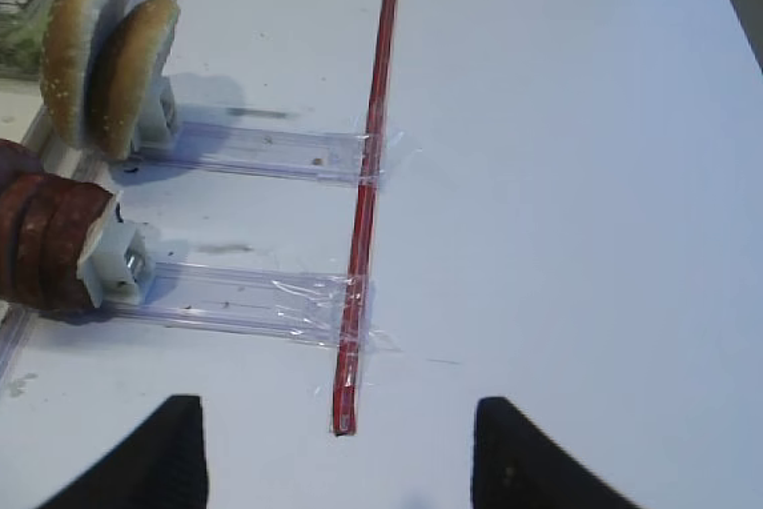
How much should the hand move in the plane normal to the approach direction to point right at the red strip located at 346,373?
right 4 mm; down 90 mm
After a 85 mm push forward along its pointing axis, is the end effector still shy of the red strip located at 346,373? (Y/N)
Y
